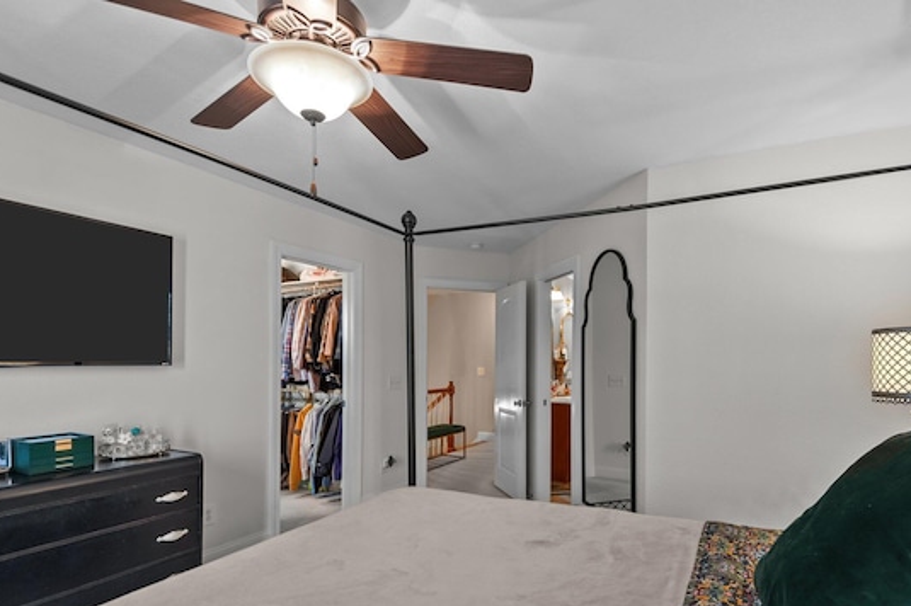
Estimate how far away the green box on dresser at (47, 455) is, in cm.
208.4
